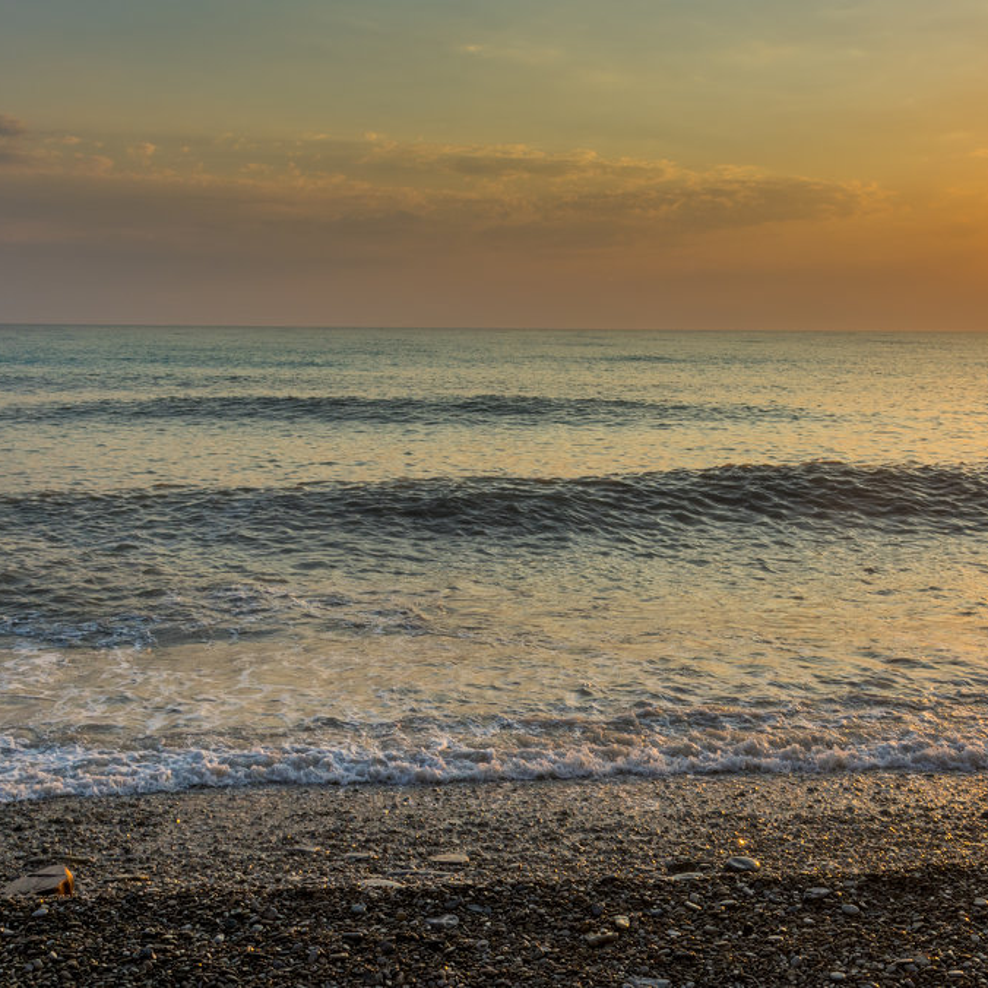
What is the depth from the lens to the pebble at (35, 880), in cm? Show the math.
Opposite edges: (4, 888), (74, 886)
Physical size parallel to the image plane ≈ 35.9 cm
Apparent size = √((74 - 4)² + (888 - 886)²) = 70 px
Focal length ≈ 940 px
Distance from the camera = focal length · physical size / apparent size = 940 · 35.9 / 70 = 482.1 cm
